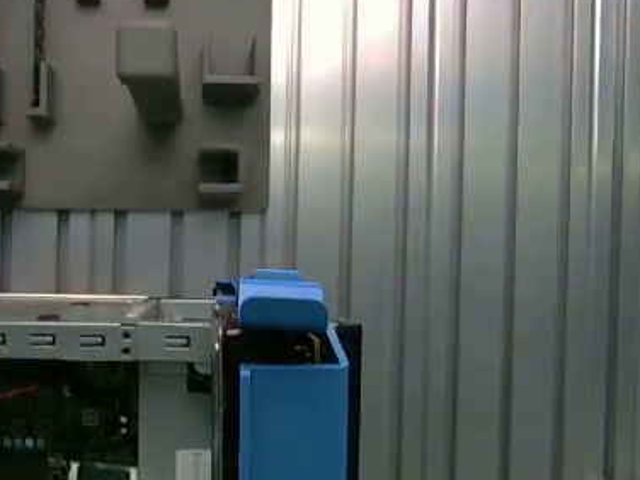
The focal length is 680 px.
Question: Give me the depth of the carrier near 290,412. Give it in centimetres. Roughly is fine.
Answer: 12

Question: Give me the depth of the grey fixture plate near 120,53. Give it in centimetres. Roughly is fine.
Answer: 32

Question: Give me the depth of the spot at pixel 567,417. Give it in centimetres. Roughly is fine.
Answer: 51

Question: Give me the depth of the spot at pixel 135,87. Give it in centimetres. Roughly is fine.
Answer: 36

